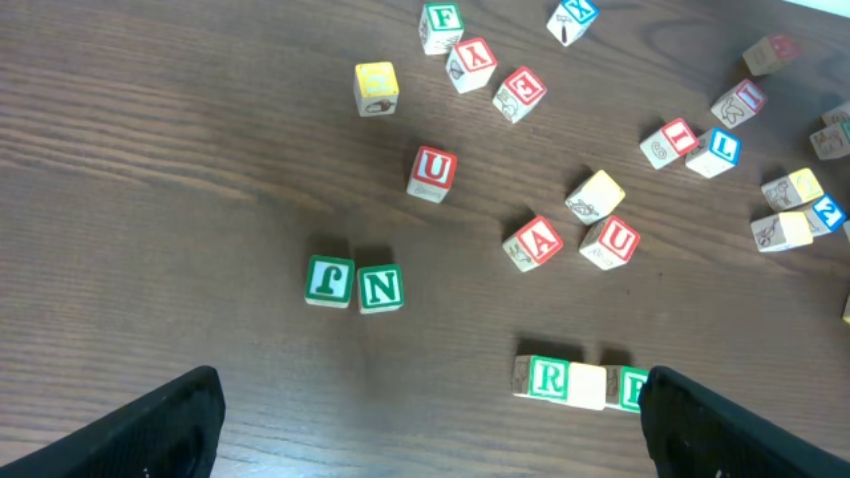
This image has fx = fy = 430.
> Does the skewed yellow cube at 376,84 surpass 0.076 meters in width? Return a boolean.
False
